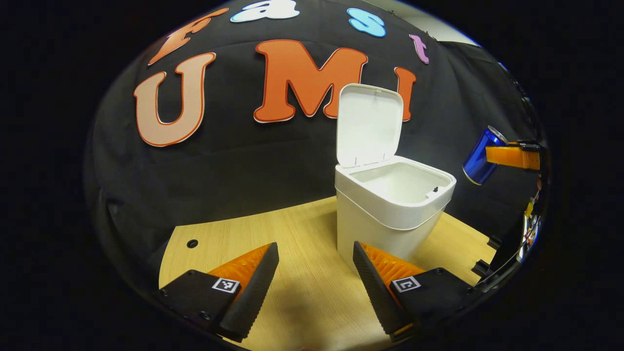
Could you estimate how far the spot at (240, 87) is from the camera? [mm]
Approximately 307 millimeters.

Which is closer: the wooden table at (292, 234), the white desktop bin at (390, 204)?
The white desktop bin is closest.

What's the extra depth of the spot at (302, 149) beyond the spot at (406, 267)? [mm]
About 399 millimeters.

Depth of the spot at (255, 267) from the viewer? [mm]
Roughly 93 millimeters.

